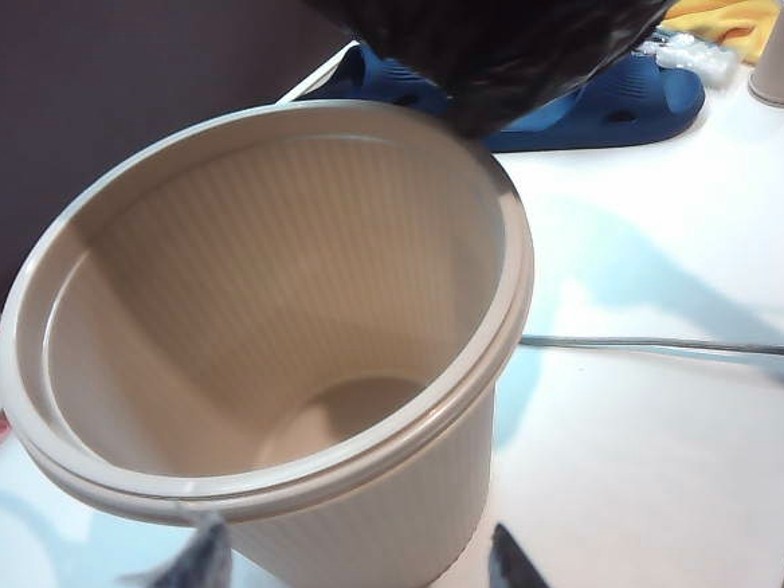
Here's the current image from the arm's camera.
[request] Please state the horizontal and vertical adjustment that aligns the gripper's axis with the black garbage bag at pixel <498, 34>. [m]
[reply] 0.043 m right and 0.052 m up.
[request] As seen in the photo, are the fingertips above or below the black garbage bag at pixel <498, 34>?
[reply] Below.
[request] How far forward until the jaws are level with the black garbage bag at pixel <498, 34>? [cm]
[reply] About 22.5 cm.
